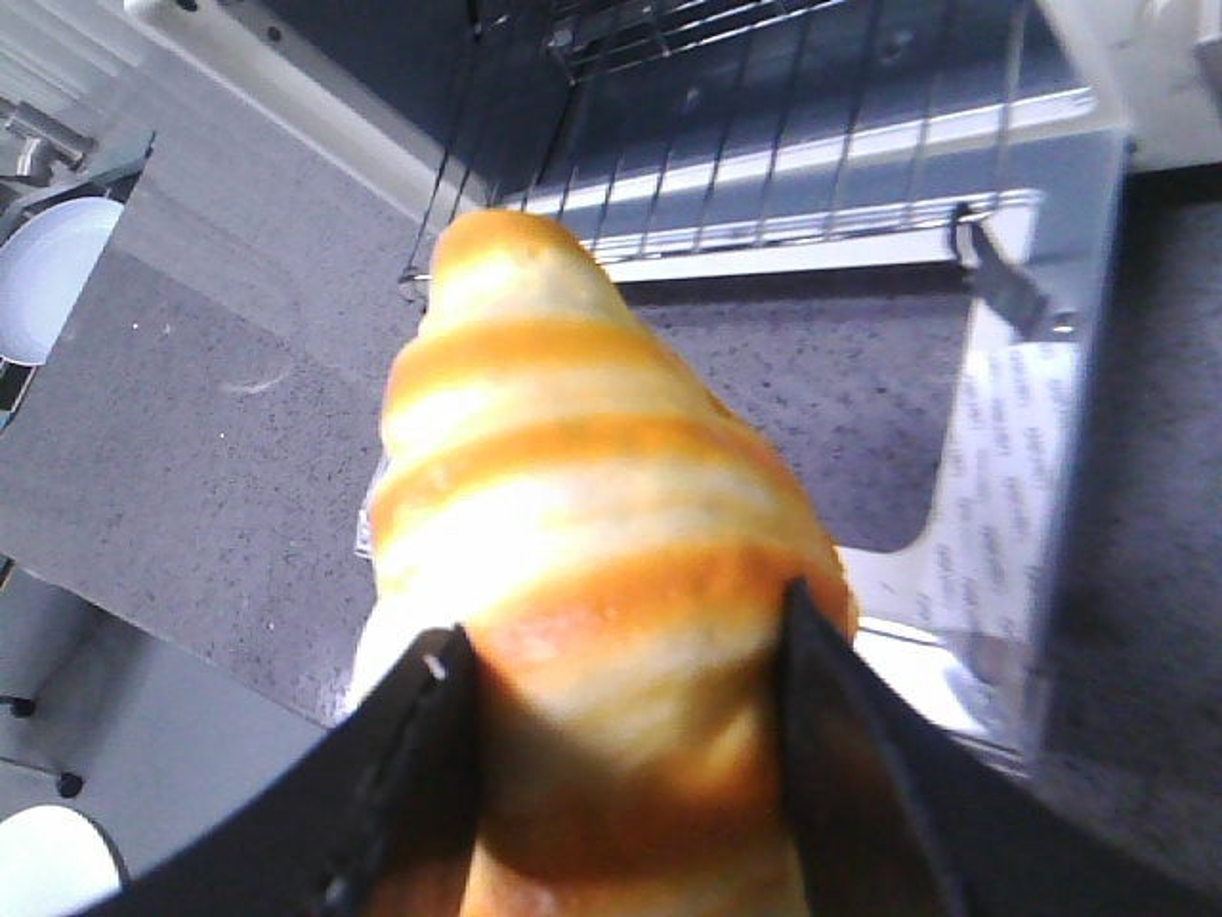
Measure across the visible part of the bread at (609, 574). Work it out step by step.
Real size: about 6.1 cm
Opposite edges: (374, 554), (848, 596)
Size in pixels = sqrt((848 - 374)^2 + (596 - 554)^2) = 476 px
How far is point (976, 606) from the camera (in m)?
0.223
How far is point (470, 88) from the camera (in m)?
0.412
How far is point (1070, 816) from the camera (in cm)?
22.8
